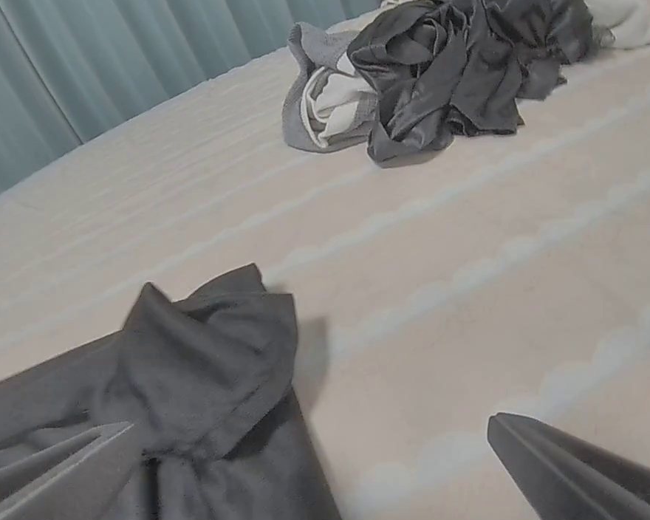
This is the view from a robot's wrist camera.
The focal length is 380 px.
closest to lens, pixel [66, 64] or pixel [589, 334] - pixel [589, 334]
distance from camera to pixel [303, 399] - 179 mm
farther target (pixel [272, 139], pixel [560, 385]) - pixel [272, 139]
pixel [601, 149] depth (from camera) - 236 mm
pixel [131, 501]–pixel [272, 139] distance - 394 mm
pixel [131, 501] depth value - 155 mm
